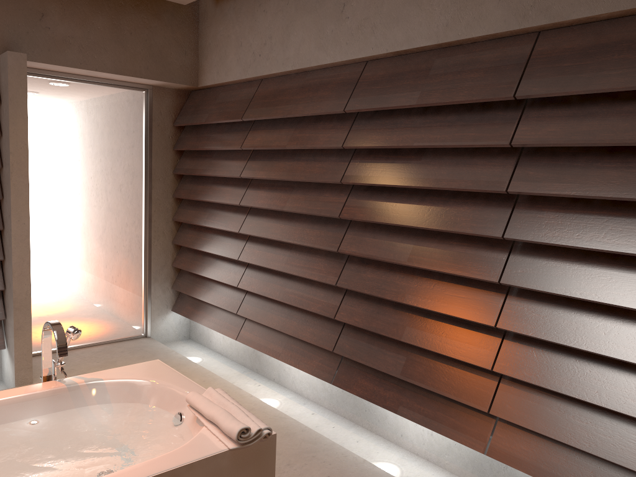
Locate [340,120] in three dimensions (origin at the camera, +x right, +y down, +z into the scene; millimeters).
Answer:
(127, -658, 3078)

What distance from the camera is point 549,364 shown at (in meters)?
2.19

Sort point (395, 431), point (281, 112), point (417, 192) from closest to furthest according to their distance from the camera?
point (417, 192) < point (395, 431) < point (281, 112)

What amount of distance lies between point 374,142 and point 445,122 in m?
0.40

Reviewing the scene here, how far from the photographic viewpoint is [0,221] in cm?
340

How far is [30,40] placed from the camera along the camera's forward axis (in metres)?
3.44

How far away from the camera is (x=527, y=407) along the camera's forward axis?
89.1 inches

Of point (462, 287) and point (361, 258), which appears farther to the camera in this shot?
point (361, 258)

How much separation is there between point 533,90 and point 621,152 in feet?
1.32

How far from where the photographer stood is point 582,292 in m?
2.05

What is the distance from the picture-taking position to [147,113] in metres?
4.28

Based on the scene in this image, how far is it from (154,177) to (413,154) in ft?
7.91

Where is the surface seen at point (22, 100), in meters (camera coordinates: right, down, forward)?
(-1.73, -0.81, 3.23)

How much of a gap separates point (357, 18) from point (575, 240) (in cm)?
165

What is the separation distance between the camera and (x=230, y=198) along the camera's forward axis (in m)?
3.85

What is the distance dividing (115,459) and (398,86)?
80.2 inches

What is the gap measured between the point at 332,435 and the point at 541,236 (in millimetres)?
1643

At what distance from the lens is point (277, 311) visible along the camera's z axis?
3.55 metres

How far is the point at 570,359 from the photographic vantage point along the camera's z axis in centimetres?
215

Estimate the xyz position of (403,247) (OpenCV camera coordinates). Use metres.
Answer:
(0.42, 0.04, 2.73)

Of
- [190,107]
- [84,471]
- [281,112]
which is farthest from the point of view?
[190,107]

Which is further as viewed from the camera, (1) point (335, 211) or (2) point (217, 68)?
(2) point (217, 68)
